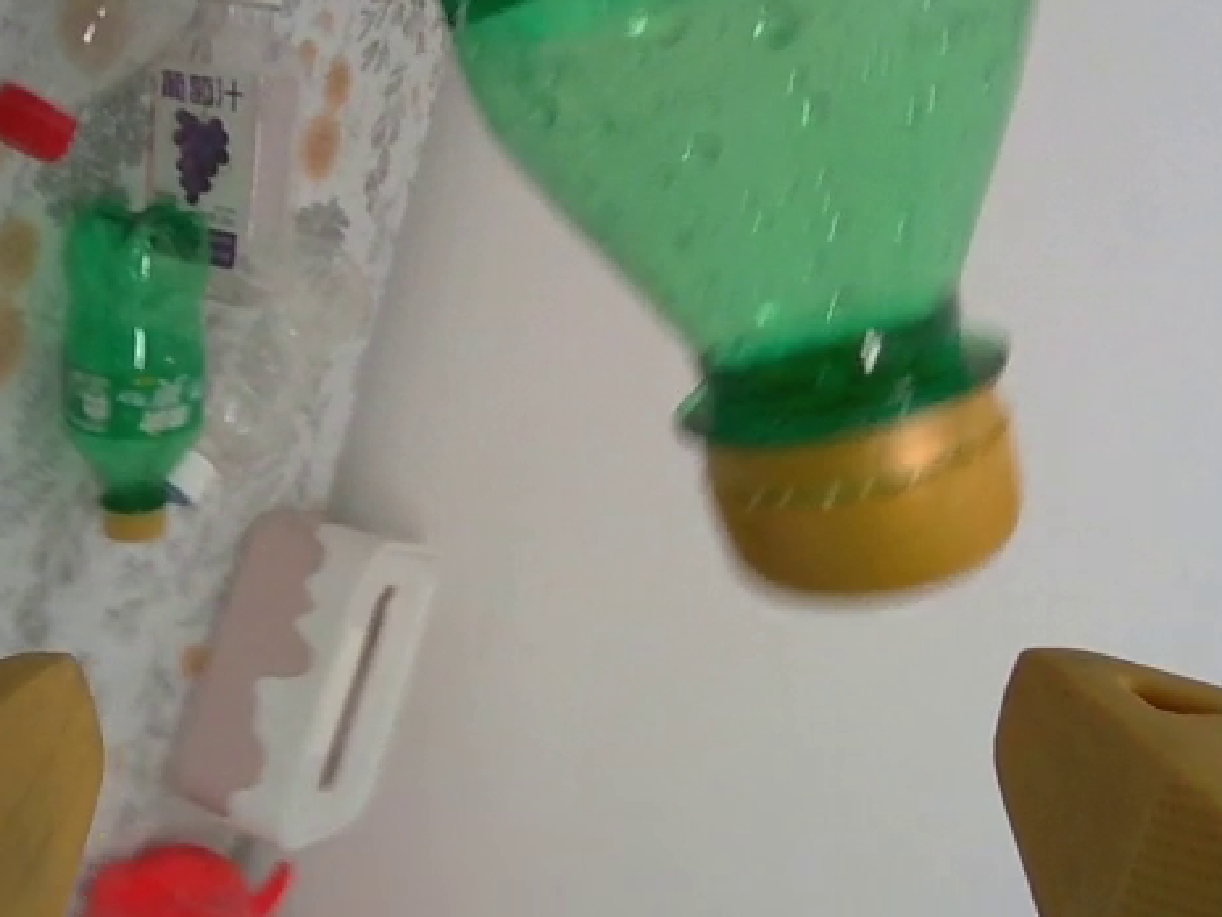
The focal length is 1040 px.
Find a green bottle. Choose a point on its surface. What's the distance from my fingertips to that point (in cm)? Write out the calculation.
Where the fingertips would meet: at (549, 703), depth ~ 9.4 cm
Green bottle: at (138, 267), depth ~ 44.5 cm
Ahead = object depth - fingertip depth = 44.5 - 9.4 = 35.1 cm
Right of the fingertips ~ -17.4 cm
Down from the fingertips ~ -5.9 cm
Straight-line distance = sqrt(ahead**2 + right**2 + down**2) = sqrt(35.1**2 + (-17.4)**2 + (-5.9)**2) = 39.6 cm
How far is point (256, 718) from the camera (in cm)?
61.3
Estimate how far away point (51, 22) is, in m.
0.430
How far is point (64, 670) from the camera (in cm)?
8.9
